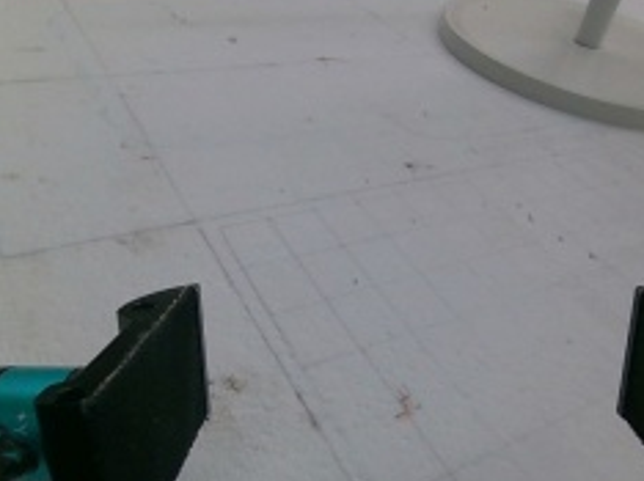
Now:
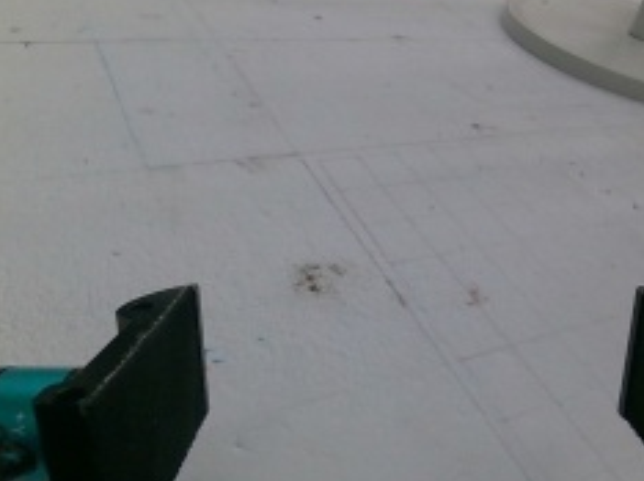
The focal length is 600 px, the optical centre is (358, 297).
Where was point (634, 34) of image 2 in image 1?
[581, 41]
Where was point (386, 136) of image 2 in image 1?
[304, 187]
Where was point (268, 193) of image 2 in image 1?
[153, 280]
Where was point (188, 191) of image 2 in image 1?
[51, 286]
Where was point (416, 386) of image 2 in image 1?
out of view
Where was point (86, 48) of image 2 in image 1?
out of view
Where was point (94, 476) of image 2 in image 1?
on the gripper
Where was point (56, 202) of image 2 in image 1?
out of view
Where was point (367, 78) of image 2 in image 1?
[284, 113]
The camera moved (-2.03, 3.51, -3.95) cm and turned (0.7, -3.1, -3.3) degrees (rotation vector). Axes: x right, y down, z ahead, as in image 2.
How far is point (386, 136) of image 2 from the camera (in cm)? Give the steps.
Match in image 1: (304, 187)
Lens distortion: small
Corrected for the turn = (304, 187) rotated by (-0.7, 3.1, 3.3) degrees = (343, 193)
Shift in y = 193 − 136 = 57 px
Pixels from centre = 193 − 297 = -104 px
Depth = (focal length × move down − pixels from centre × move ahead) ÷ shift = (600 × 3.51 − (-104) × (-3.95)) ÷ 57 = (2106 − 410.8) ÷ 57 = 1695.2 ÷ 57 = 29.7 cm
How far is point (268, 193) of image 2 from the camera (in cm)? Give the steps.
Match in image 1: (153, 280)
Lens distortion: small
Corrected for the turn = (153, 280) rotated by (-0.7, 3.1, 3.3) degrees = (190, 277)
Shift in y = 277 − 193 = 84 px
Pixels from centre = 277 − 297 = -20 px
Depth = (focal length × move down − pixels from centre × move ahead) ÷ shift = (600 × 3.51 − (-20) × (-3.95)) ÷ 84 = (2106 − 79) ÷ 84 = 2027 ÷ 84 = 24.1 cm
